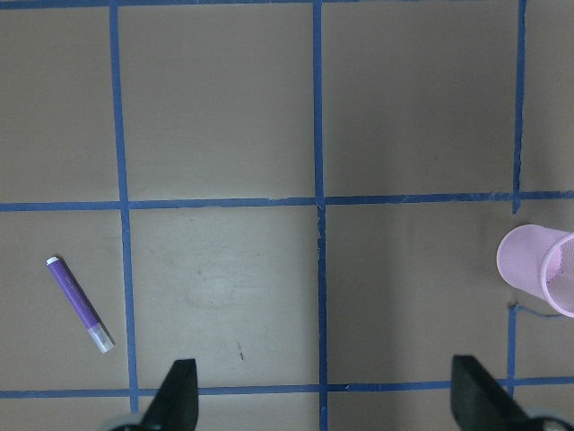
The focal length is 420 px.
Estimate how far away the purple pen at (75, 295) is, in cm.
51.7
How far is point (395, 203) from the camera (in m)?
0.51
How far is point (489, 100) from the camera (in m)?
0.50
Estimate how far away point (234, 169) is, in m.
0.51
